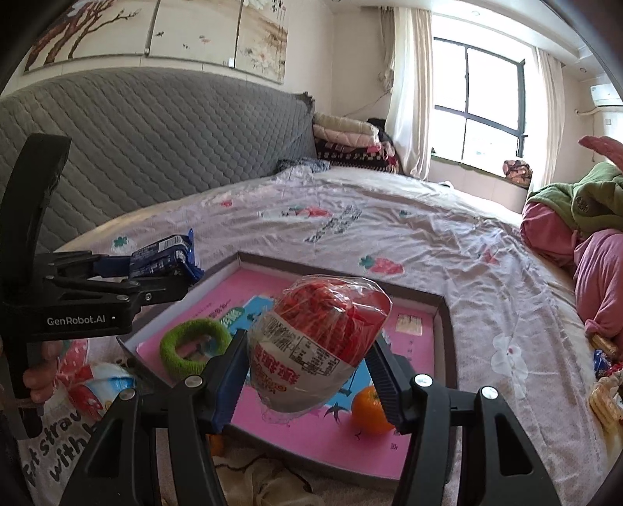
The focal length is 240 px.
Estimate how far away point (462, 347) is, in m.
0.23
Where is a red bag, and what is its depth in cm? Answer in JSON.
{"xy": [323, 331], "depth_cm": 9.2}
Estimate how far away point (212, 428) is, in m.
0.06
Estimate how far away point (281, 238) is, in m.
0.46
